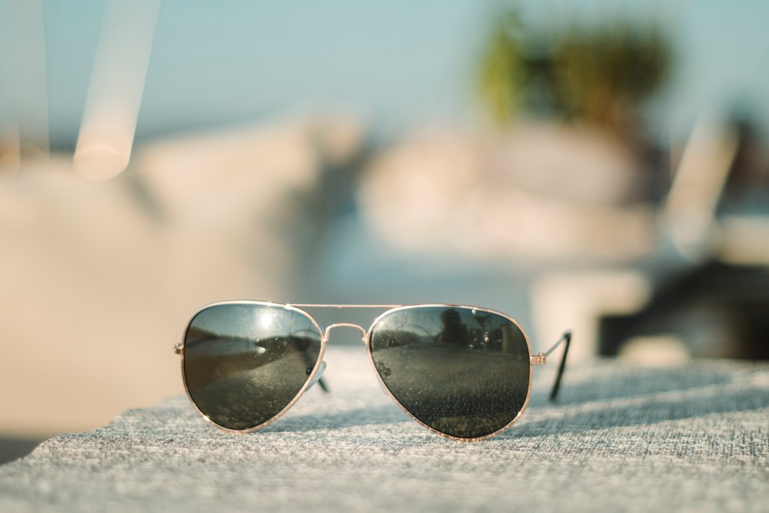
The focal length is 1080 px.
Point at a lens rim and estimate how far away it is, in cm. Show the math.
Pixel: (451, 306)
Edge pixels: (369, 331), (530, 397)
Size in pixels = sqrt((530 - 369)**2 + (397 - 331)**2) = 174 px
True size ~ 6.9 cm
Distance from the camera = focal length * true size / size in pixels = 1080 * 6.9 / 174 = 42.8 cm
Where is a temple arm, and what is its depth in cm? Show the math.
Pixel: (563, 361)
Edge pixels: (553, 400), (564, 333)
Size in pixels = sqrt((564 - 553)**2 + (400 - 333)**2) = 68 px
True size ~ 2.9 cm
Distance from the camera = focal length * true size / size in pixels = 1080 * 2.9 / 68 = 46.1 cm
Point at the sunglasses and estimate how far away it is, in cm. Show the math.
Pixel: (399, 347)
Edge pixels: (174, 350), (562, 371)
Size in pixels = sqrt((562 - 174)**2 + (371 - 350)**2) = 389 px
True size ~ 15.0 cm
Distance from the camera = focal length * true size / size in pixels = 1080 * 15.0 / 389 = 41.6 cm
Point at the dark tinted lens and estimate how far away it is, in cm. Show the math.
Pixel: (454, 367)
Edge pixels: (371, 333), (526, 396)
Size in pixels = sqrt((526 - 371)**2 + (396 - 333)**2) = 167 px
True size ~ 6.4 cm
Distance from the camera = focal length * true size / size in pixels = 1080 * 6.4 / 167 = 41.4 cm
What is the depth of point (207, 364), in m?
0.423
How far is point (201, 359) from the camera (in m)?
0.425
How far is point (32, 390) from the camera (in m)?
0.602
